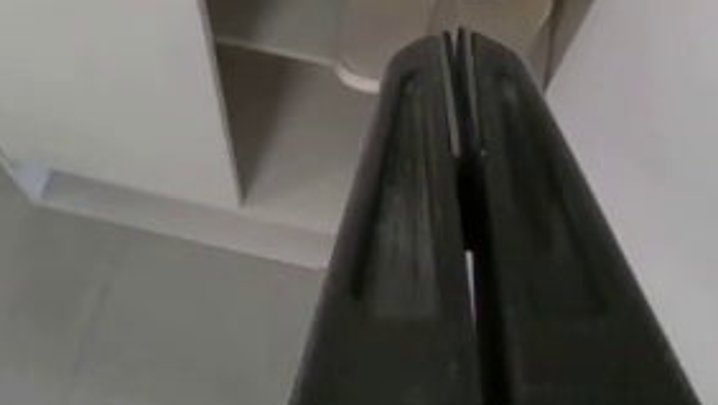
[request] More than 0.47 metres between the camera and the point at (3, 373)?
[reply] yes
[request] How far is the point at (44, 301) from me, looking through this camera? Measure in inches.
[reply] Estimated at 42.2 inches.
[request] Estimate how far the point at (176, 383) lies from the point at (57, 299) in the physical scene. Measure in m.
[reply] It comes to 0.186 metres.
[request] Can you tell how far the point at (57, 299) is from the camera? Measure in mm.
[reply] That's 1073 millimetres.
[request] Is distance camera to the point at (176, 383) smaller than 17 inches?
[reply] no
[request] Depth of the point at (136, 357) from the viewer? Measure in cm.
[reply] 105.2 centimetres.
